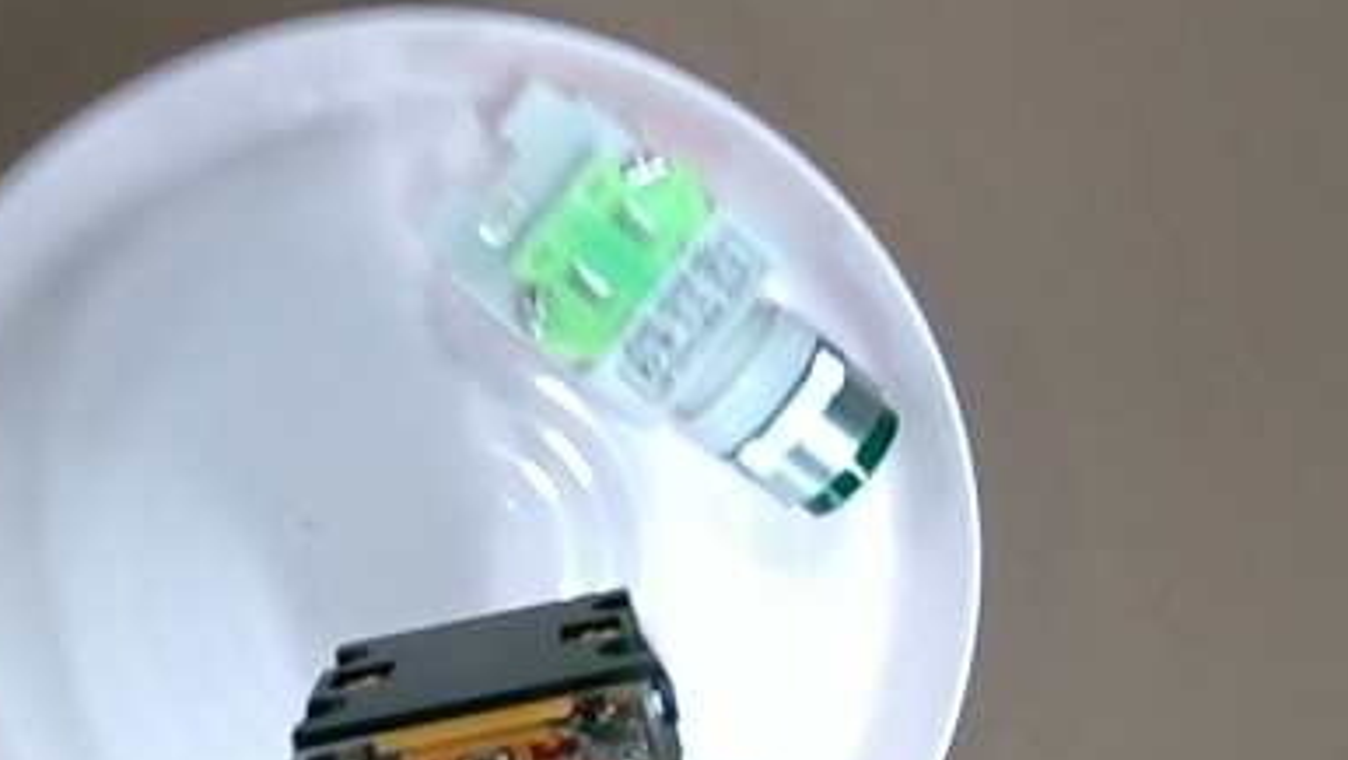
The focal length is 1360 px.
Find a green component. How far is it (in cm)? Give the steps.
Pixel: (624, 222)
Opposite edges: (536, 332), (670, 161)
Span in pixels = √((670 − 536)² + (332 − 161)²) = 217 px
Physical span ≈ 3.4 cm
Distance from the camera = focal length × physical span ÷ span in pixels = 1360 × 3.4 ÷ 217 = 21.3 cm
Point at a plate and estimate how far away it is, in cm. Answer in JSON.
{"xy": [187, 439], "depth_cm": 22.9}
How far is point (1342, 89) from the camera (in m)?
0.26
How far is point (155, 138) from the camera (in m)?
0.21
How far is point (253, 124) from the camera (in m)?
0.22
